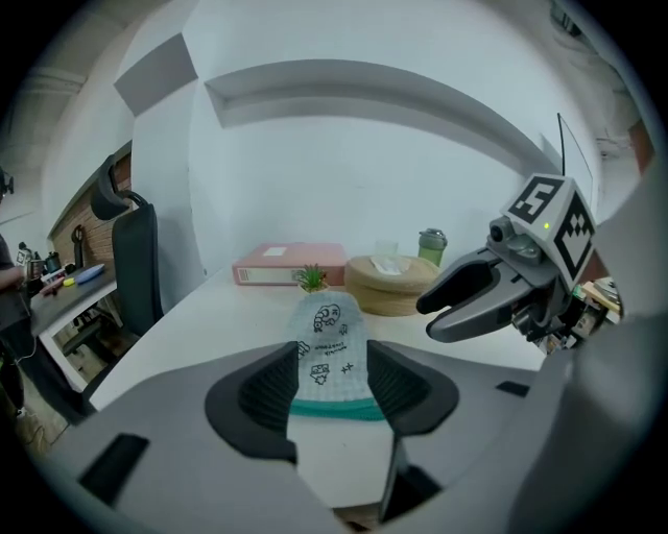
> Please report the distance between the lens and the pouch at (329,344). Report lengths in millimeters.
210 mm.
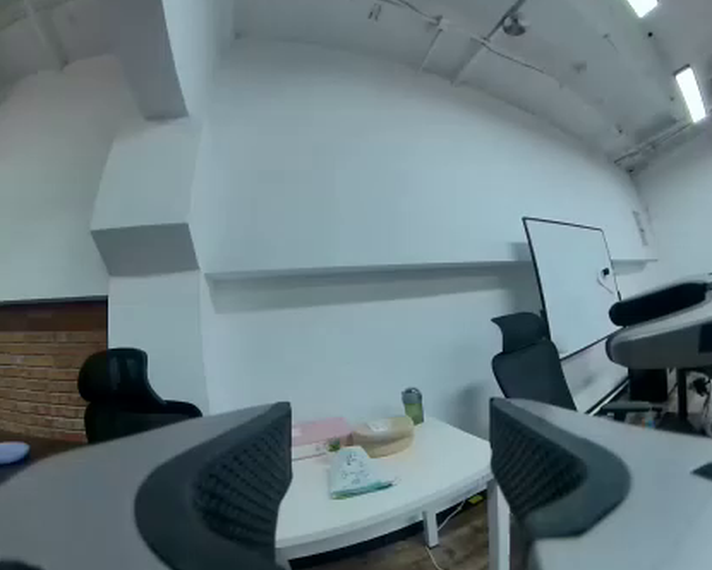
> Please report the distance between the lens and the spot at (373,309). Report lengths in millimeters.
1305 mm.
